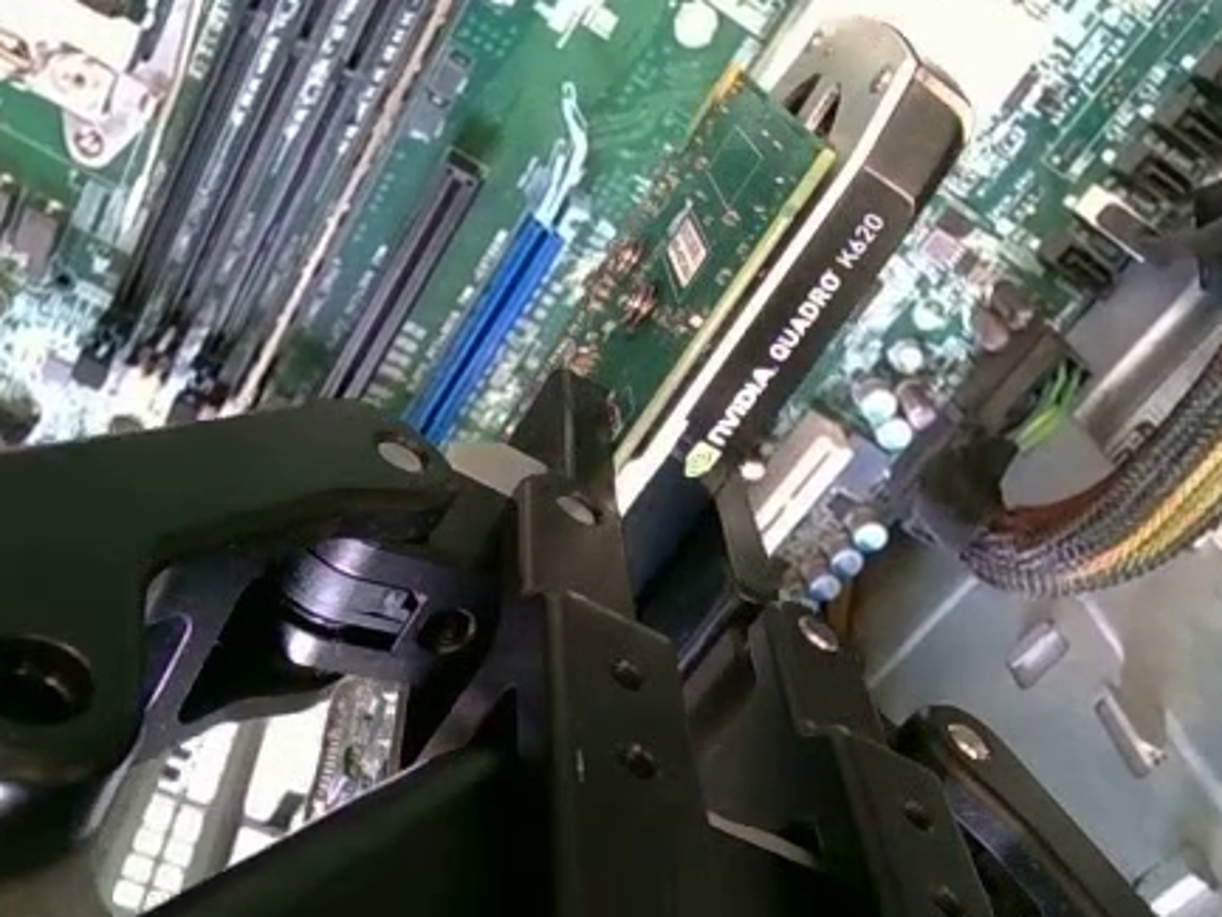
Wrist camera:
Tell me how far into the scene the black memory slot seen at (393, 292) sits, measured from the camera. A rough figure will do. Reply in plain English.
It's about 24 cm away.
